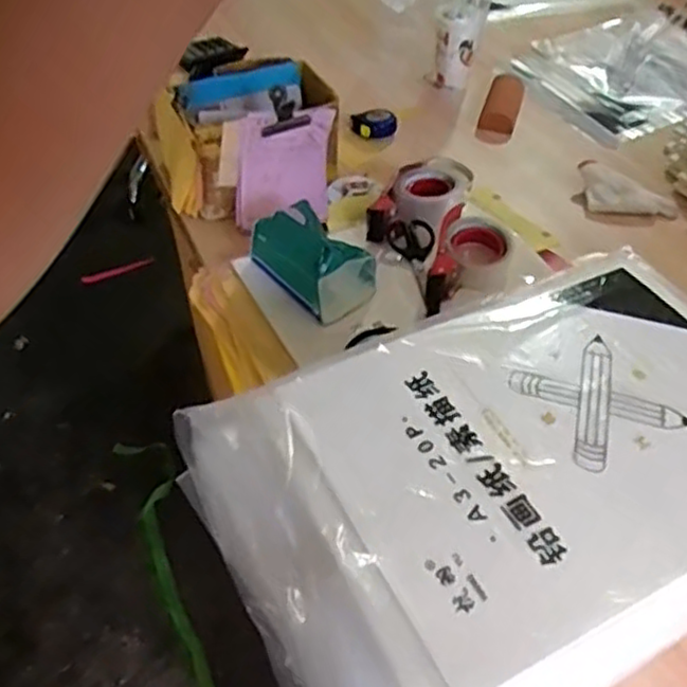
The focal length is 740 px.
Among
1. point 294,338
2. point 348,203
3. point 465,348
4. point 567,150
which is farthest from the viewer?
point 567,150

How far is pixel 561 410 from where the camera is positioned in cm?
63.6

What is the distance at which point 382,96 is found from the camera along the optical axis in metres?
1.387

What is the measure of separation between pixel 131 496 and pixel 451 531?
112.4 centimetres

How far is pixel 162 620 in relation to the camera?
1.402 meters

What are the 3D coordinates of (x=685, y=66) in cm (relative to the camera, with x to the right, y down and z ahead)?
(63.5, -51.5, 137.1)

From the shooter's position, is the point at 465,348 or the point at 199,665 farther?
the point at 199,665

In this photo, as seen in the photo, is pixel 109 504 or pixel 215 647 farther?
pixel 109 504

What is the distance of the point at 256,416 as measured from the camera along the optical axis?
0.614 metres

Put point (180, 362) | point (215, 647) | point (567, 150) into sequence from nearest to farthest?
point (567, 150) < point (215, 647) < point (180, 362)

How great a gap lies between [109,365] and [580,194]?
118.9 centimetres

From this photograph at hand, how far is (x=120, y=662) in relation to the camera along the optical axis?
135.9 centimetres

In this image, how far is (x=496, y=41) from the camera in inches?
57.50

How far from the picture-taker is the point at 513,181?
3.882 feet

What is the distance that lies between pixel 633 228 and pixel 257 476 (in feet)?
2.562

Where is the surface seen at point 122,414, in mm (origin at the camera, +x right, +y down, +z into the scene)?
(-529, 169, 1784)

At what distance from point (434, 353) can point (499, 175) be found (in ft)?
2.014

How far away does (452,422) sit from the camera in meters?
0.624

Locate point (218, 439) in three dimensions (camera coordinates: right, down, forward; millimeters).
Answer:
(-101, 78, 605)

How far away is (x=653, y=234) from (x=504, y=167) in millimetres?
257

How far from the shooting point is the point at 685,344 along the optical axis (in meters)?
0.686

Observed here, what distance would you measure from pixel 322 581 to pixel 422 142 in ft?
2.899

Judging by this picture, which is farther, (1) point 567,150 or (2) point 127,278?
(2) point 127,278
